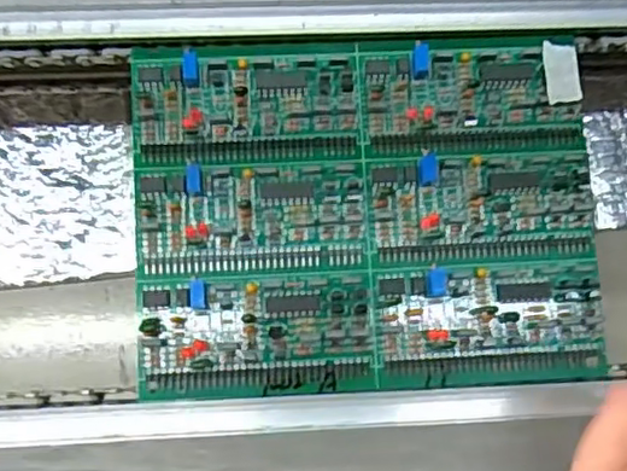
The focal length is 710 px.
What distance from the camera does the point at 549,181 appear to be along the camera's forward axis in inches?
10.37

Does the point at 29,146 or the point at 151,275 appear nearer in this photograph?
the point at 151,275

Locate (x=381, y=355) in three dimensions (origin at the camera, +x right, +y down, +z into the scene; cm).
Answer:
(2.4, 4.3, 25.3)

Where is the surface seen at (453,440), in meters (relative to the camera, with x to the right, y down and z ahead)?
(0.047, 0.069, 0.239)

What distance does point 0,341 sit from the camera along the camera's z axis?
1.133 ft

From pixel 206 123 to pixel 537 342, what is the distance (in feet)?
0.470

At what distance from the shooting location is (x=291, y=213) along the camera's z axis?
0.259 meters

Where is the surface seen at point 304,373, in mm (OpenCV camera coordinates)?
(-3, 49, 251)

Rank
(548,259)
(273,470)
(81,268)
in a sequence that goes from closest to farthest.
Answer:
(273,470) < (548,259) < (81,268)

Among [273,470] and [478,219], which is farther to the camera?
[478,219]

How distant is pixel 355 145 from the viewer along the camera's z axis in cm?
26.3

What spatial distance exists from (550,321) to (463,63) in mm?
100

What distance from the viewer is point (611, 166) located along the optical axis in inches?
14.47

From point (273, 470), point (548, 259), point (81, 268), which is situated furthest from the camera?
point (81, 268)

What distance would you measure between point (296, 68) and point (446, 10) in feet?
0.196

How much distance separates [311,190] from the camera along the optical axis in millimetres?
259

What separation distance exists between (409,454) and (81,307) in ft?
0.623

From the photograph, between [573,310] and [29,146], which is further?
[29,146]

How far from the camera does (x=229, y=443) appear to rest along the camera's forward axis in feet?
0.780

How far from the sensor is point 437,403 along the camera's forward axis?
0.248 metres

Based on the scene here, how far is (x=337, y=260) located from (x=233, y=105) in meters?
0.068

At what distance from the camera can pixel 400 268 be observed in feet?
0.843

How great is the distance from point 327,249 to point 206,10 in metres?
0.096
